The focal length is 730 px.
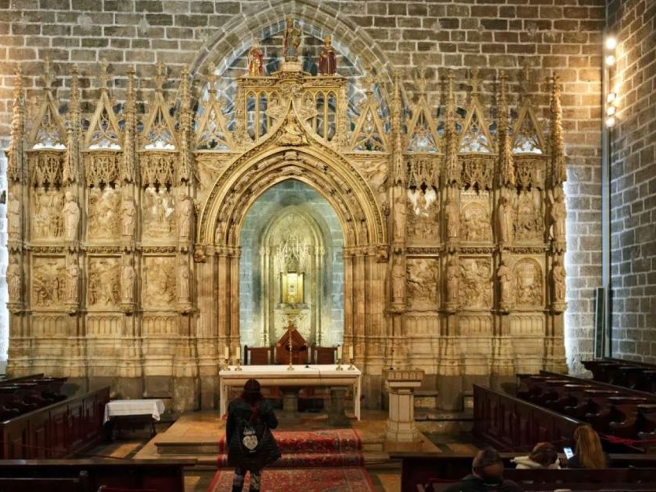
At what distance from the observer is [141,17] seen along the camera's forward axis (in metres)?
15.8

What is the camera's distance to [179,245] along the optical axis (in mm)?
14250

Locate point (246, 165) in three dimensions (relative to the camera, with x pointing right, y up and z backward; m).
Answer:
(-1.64, 1.60, -14.62)

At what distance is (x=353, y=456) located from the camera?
1098cm

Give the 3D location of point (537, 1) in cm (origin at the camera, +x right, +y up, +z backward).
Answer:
(463, 539, -1628)

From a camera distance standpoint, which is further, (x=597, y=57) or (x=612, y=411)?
(x=597, y=57)

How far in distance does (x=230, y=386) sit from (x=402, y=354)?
366 cm

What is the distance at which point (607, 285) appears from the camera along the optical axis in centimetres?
1595

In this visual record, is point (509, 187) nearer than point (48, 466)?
No

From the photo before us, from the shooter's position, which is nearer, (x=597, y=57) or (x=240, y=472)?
(x=240, y=472)

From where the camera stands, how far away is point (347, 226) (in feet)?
49.3

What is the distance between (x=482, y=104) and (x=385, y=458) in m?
8.20

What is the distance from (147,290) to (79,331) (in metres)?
1.52

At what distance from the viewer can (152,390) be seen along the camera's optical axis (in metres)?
14.3

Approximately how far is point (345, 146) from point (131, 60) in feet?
16.8

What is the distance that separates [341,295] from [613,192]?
736 centimetres

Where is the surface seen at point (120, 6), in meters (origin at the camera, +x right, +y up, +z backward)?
(-4.46, 5.15, -15.70)

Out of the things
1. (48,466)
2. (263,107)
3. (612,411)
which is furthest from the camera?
(263,107)

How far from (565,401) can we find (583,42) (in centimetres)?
914

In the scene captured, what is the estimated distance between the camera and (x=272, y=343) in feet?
63.8

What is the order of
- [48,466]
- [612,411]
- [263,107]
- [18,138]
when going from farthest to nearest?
1. [263,107]
2. [18,138]
3. [612,411]
4. [48,466]

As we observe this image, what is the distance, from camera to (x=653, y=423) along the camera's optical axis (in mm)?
8619

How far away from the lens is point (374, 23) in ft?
53.6
